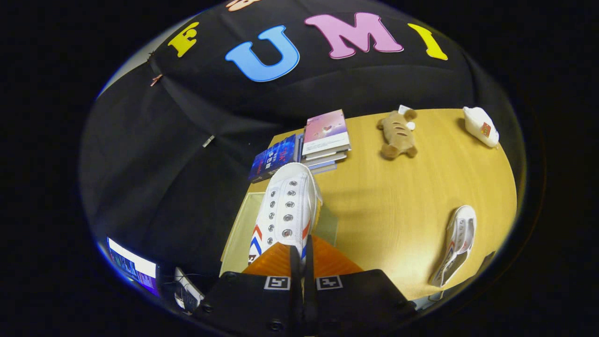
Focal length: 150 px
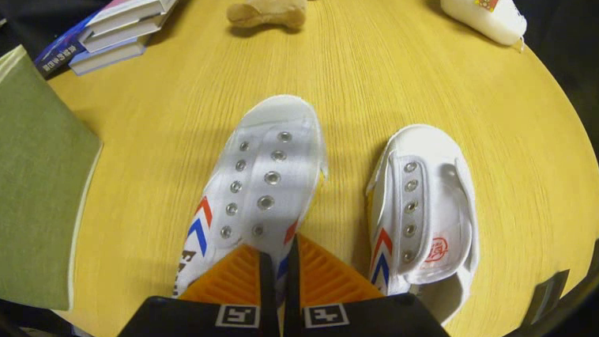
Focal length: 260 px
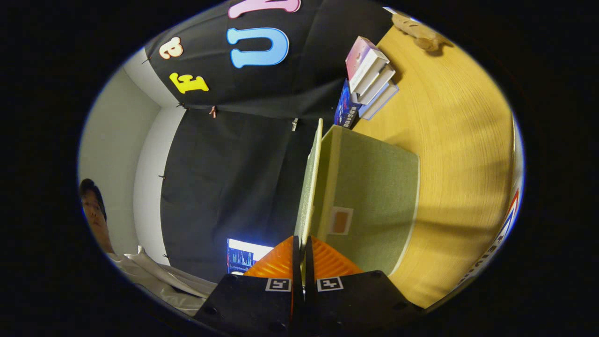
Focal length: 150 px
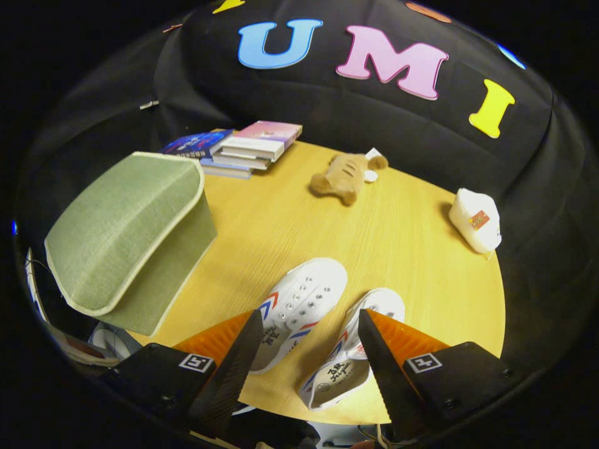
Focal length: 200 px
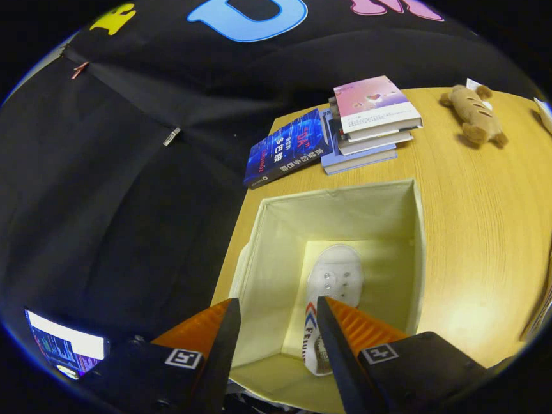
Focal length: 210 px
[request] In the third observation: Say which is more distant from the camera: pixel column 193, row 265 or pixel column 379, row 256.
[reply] Pixel column 193, row 265.
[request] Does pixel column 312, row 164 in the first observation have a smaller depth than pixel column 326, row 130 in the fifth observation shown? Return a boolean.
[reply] False
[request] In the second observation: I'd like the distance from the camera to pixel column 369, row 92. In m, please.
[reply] Roughly 0.27 m.
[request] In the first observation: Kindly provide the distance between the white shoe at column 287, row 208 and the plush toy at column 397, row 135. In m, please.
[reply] Roughly 0.44 m.
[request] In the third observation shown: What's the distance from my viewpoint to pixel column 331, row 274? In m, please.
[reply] Roughly 0.07 m.
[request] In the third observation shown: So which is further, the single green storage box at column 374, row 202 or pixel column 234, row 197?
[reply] Pixel column 234, row 197.
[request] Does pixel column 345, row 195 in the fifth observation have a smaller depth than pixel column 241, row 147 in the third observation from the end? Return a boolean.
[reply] True
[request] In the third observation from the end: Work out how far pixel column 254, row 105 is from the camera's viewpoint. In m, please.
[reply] Roughly 0.97 m.
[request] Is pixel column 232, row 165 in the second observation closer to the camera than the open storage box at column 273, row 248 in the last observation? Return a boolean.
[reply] True
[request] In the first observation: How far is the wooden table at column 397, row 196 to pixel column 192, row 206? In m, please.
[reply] Roughly 0.96 m.
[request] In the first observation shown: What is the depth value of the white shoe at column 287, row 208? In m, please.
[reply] Roughly 0.15 m.
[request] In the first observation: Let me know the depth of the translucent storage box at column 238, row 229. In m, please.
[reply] Roughly 0.33 m.
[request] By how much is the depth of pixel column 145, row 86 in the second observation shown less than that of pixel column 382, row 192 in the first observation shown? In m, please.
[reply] 0.08 m.
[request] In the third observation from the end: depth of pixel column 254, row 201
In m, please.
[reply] Roughly 0.98 m.
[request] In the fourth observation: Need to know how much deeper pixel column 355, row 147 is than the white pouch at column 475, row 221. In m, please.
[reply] Roughly 0.36 m.
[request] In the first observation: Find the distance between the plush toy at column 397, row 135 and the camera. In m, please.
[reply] Roughly 0.40 m.
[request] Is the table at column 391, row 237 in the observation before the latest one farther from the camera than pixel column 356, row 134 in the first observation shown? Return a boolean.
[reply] False
